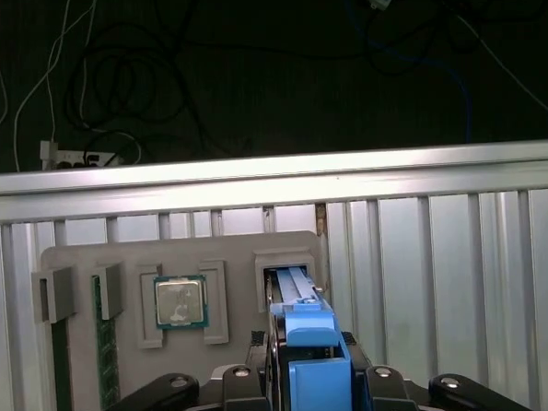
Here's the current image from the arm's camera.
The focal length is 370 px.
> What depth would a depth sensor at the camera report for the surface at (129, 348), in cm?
26.9
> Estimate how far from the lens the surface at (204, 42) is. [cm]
110.1
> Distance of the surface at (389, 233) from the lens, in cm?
27.9
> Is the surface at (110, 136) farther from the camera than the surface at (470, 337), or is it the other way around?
surface at (110, 136)
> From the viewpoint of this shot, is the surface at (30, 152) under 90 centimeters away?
no
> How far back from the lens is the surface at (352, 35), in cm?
110.3
